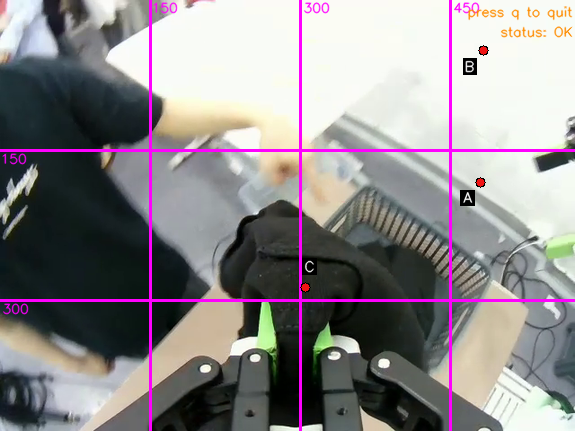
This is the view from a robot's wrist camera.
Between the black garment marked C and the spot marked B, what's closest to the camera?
black garment marked C
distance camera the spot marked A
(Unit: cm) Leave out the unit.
159.1
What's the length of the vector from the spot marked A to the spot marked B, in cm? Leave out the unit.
76.9
